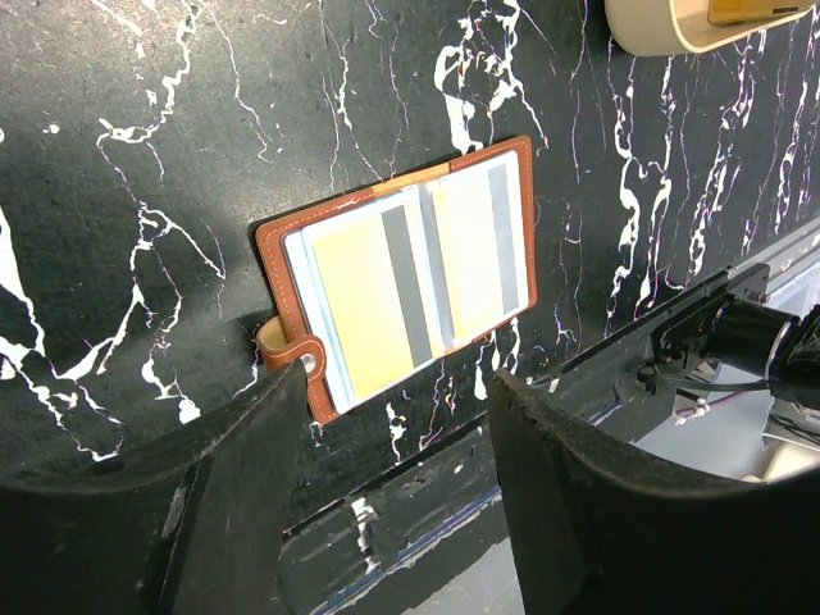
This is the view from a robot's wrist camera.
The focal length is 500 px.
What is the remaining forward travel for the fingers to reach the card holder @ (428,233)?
Still 10.4 cm.
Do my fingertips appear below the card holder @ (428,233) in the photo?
Yes.
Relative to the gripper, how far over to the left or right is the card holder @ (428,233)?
It's 1.4 cm to the right.
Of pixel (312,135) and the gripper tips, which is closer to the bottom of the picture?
The gripper tips are closer to the bottom edge than pixel (312,135).
